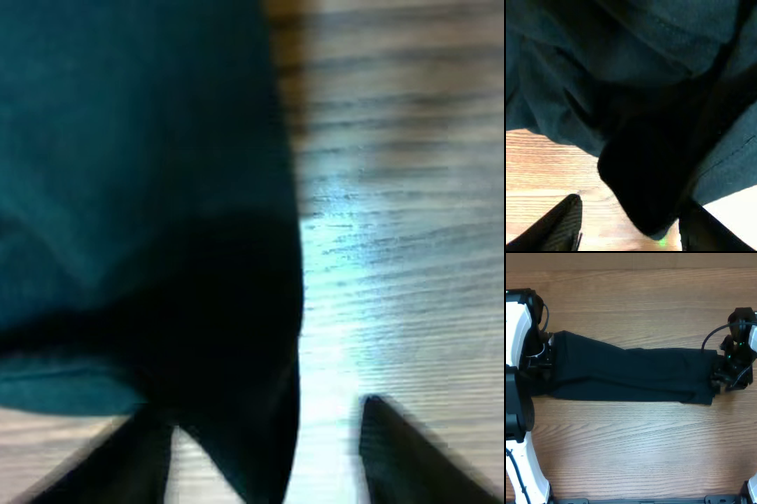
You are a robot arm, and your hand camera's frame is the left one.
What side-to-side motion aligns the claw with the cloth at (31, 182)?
Probably 6.0 centimetres to the left.
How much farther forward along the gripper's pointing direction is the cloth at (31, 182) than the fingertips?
Approximately 4.1 centimetres.
